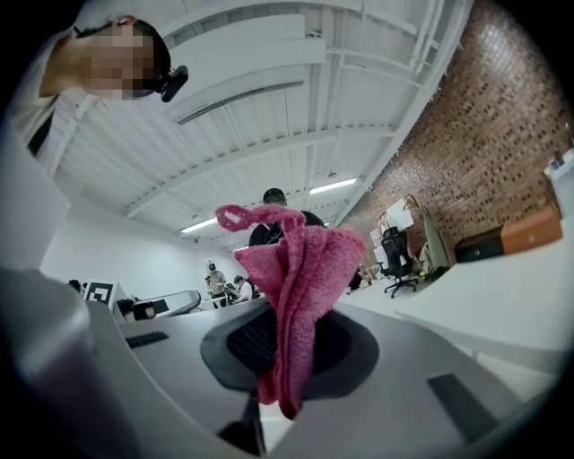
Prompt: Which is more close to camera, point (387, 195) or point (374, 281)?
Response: Point (387, 195) is closer to the camera.

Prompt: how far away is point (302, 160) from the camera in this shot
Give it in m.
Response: The depth is 2.55 metres.

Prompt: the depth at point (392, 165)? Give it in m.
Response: Around 2.34 metres.

